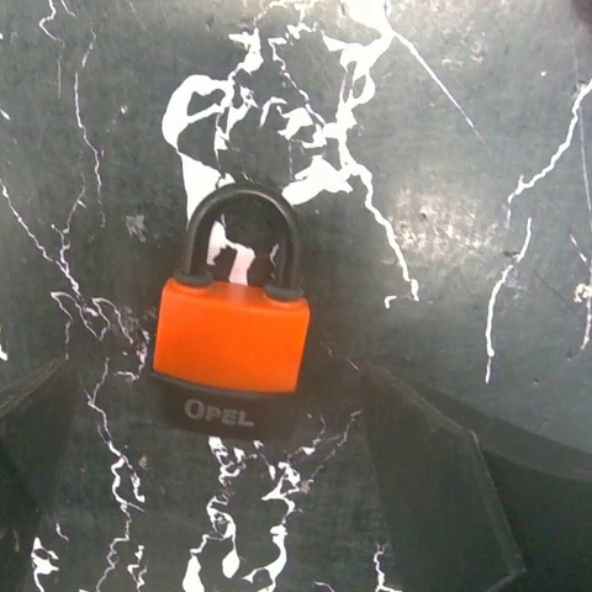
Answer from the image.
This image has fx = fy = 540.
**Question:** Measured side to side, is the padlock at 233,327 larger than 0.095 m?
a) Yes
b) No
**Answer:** b) No

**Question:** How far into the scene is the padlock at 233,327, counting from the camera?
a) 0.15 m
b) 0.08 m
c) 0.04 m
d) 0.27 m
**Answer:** a) 0.15 m

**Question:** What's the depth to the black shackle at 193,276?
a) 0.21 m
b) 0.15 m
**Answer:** b) 0.15 m

